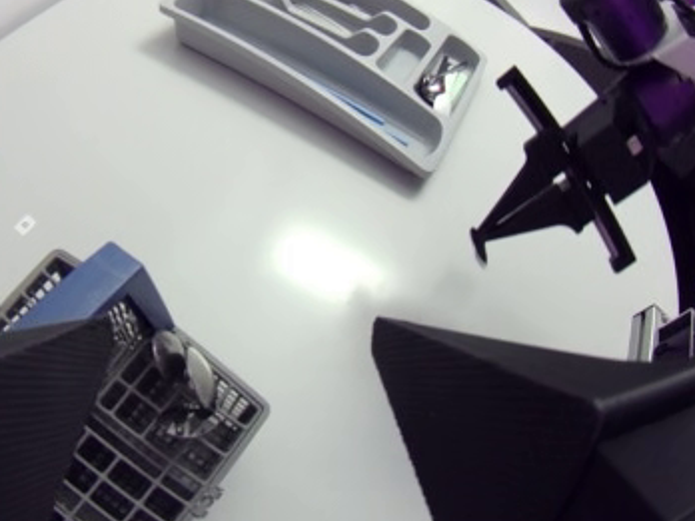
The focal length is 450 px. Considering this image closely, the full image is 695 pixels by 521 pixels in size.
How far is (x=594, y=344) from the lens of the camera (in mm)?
456

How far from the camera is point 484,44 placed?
0.669 metres

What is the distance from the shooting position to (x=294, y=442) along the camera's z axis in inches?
12.72

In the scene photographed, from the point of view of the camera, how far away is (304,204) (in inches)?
16.52

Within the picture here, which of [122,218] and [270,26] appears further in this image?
[270,26]

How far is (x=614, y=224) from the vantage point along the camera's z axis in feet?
0.931

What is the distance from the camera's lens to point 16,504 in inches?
2.13

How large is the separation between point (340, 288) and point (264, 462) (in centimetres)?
15.9

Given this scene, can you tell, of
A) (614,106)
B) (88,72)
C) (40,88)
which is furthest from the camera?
(88,72)

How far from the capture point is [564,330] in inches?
17.72

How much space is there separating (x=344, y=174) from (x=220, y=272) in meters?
0.165

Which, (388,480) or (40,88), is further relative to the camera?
(40,88)

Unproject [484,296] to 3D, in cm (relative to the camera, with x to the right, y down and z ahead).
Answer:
(13.7, 3.7, 43.5)

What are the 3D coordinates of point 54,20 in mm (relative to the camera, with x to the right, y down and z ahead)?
(-373, -318, 443)

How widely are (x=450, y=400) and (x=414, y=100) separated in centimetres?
44.7

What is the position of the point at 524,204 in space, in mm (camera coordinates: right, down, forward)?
(127, -36, 303)

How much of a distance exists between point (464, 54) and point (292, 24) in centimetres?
26.8

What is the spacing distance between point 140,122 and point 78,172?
86mm

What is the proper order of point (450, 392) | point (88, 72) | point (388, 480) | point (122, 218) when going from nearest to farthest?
point (450, 392) → point (388, 480) → point (122, 218) → point (88, 72)

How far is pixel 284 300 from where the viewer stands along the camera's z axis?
37.2 centimetres

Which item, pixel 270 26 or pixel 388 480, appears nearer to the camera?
pixel 388 480

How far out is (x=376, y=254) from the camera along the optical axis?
419mm

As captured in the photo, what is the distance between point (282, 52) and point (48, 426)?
1.706 feet
